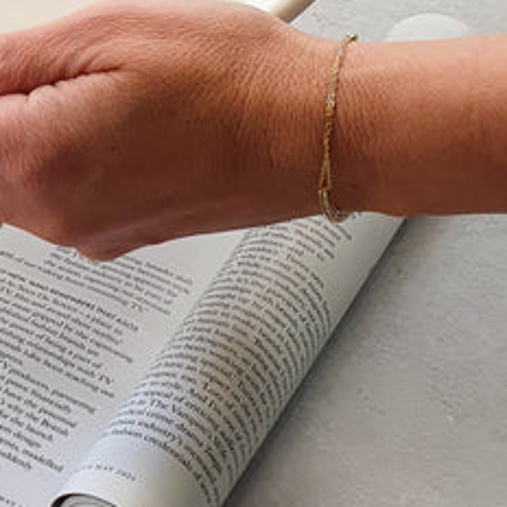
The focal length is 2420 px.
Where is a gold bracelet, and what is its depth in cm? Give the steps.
Position in the image: (328, 138)
Opposite edges: (328, 219), (346, 36)
Size in pixels = √((346 − 328)² + (219 − 36)²) = 184 px
True size ≈ 5.9 cm
Depth = focal length × true size / size in pixels = 2420 × 5.9 / 184 = 77.6 cm
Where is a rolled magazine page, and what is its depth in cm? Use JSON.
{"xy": [217, 394], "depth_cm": 82.3}
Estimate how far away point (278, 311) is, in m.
0.867
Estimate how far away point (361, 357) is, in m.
0.902
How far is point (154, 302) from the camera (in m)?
0.908
